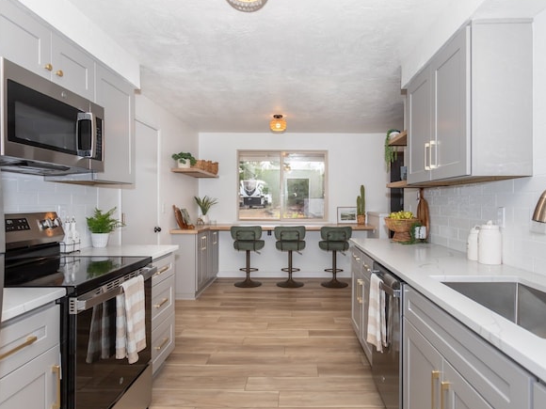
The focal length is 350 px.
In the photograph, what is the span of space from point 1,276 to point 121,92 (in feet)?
6.71

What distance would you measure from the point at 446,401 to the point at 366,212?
4.87 metres

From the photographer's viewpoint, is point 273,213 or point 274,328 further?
point 273,213

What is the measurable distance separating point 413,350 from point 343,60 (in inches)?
89.0

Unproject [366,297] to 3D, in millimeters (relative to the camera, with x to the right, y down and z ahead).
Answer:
(708, 704, 2599)

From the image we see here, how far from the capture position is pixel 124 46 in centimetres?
264

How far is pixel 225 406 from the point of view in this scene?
2.22 m

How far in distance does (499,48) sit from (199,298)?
422 cm

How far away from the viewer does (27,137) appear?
1.63 m

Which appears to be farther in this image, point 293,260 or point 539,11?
point 293,260

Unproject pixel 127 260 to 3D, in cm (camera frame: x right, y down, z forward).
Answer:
(-86, 34, 207)

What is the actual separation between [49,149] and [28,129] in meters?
0.14

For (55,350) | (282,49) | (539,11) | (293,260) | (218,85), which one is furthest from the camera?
(293,260)

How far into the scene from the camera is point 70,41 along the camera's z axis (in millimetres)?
2076

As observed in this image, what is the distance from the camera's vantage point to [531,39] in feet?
5.77

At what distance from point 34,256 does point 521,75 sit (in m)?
2.82

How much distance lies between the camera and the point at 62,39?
2.01 meters

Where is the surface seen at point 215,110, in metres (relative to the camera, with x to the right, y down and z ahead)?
(-0.74, -1.21, 4.53)

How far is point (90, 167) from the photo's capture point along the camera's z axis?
213cm

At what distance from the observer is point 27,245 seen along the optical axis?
1981 mm

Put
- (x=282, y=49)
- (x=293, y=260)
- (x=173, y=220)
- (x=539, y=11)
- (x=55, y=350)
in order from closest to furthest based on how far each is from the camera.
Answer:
(x=55, y=350)
(x=539, y=11)
(x=282, y=49)
(x=173, y=220)
(x=293, y=260)

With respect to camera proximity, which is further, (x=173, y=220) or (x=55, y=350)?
(x=173, y=220)

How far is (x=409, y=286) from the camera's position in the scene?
1687 mm
